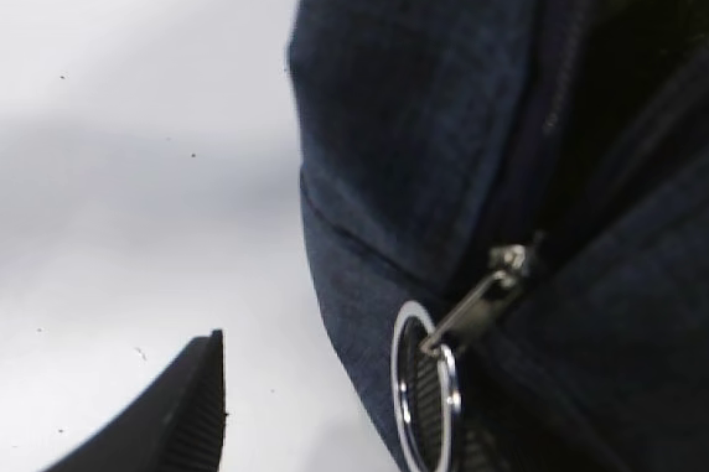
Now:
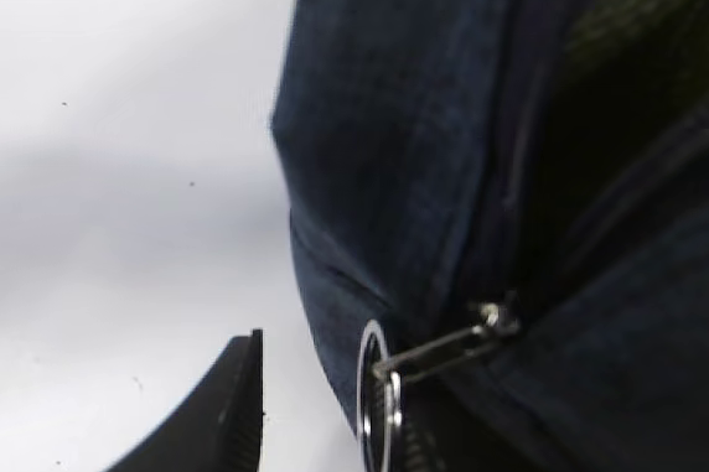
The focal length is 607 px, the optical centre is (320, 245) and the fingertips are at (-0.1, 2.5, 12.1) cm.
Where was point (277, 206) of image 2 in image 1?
[285, 172]
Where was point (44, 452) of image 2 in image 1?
[44, 420]
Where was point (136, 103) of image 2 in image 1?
[136, 74]
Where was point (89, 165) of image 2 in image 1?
[88, 137]
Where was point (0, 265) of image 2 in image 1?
out of view
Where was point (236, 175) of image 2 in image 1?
[240, 144]
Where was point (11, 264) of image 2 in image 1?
[10, 239]
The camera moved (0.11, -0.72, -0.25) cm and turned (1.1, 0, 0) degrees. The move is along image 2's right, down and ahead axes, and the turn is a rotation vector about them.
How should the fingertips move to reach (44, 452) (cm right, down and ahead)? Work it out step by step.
Match in image 1: (44, 420)
Lens distortion: small
With the camera's turn undone = (44, 420) rotated by (-1.1, 0, 0) degrees = (42, 433)
Disparity in y = 433 - 452 = -19 px
Pixels from centre = 433 - 245 = 188 px
Depth = (focal length * move down - pixels from centre * move ahead) / disparity = (607 * (-0.72) - 188 * (-0.25)) / (-19) = (-437.04 - (-47)) / (-19) = -390.04 / (-19) = 20.5 cm
Right of the camera = (x - centre x) * depth / focal length = (44 - 320) * 20.5 / 607 = -9.3 cm
Down from the camera = (y - centre y) * depth / focal length = (452 - 245) * 20.5 / 607 = 7.0 cm
Offset = (right, down, depth) - fingertips = (-9.3, 7.0, 20.5) - (-0.1, 2.5, 12.1) = (-9.2, 4.5, 8.4) cm
Between the fingers? no
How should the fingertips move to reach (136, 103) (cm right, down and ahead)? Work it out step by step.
Match in image 1: (136, 74)
Lens distortion: small
With the camera's turn undone = (136, 74) rotated by (-1.1, 0, 0) degrees = (137, 87)
Disparity in y = 87 - 103 = -16 px
Pixels from centre = 87 - 245 = -158 px
Depth = (focal length * move down - pixels from centre * move ahead) / disparity = (607 * (-0.72) - (-158) * (-0.25)) / (-16) = (-437.04 - 39.5) / (-16) = -476.54 / (-16) = 29.8 cm
Right of the camera ~ -8.9 cm
Down from the camera ~ -6.9 cm
Offset = (right, down, depth) - fingertips = (-8.9, -6.9, 29.8) - (-0.1, 2.5, 12.1) = (-8.8, -9.4, 17.7) cm
Between the fingers? no
